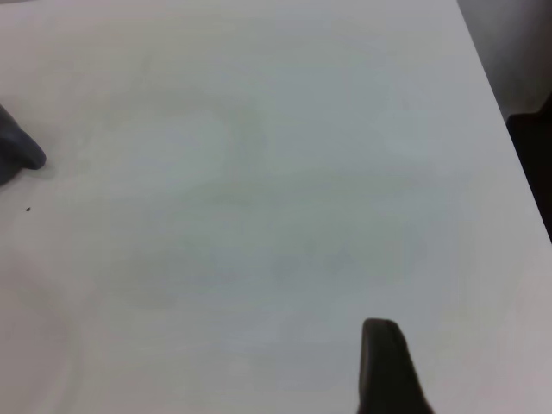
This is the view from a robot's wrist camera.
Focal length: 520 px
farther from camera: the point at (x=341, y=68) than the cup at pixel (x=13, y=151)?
yes
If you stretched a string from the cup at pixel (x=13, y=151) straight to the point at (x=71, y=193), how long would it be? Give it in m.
0.071 m
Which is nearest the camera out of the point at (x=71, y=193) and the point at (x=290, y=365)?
It's the point at (x=290, y=365).
